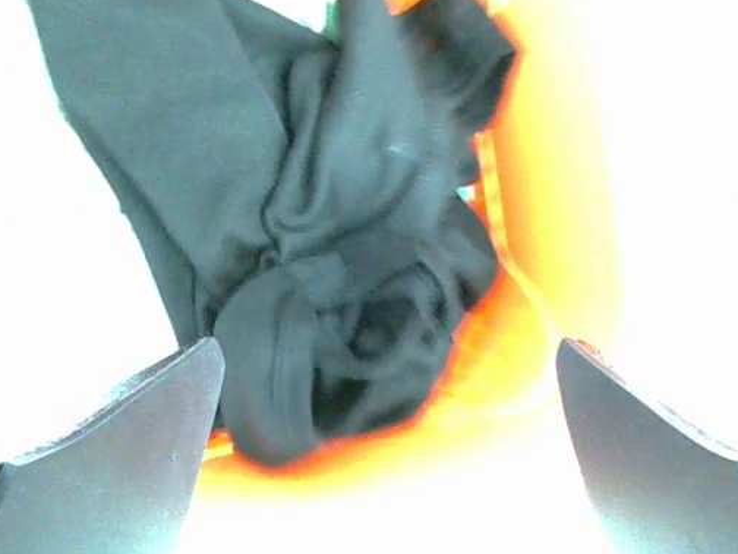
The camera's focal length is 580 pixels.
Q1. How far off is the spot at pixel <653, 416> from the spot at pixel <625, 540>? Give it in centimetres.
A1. 2.8 cm

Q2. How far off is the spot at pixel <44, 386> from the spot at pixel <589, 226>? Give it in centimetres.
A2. 23.8 cm

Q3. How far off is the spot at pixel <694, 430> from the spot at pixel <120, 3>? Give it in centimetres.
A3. 22.6 cm

